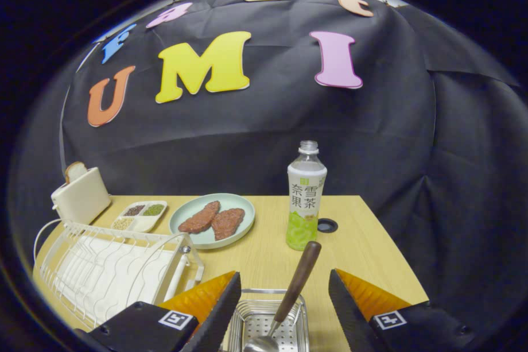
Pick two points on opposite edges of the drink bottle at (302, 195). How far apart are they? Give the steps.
Physical size ≈ 4.6 cm
Opposite edges: (289, 195), (321, 195)
Size in the image = 321 - 289 = 32 px
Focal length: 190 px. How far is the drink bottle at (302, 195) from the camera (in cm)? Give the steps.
Distance = focal length × physical size / size in the image = 190 × 4.6 / 32 = 27.3 cm
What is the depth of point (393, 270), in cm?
26.5
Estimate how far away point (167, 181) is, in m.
0.579
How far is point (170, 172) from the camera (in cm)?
56.3
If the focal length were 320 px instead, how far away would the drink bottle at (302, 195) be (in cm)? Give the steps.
Distance = focal length × physical size / size in the image = 320 × 4.6 / 32 = 46.0 cm
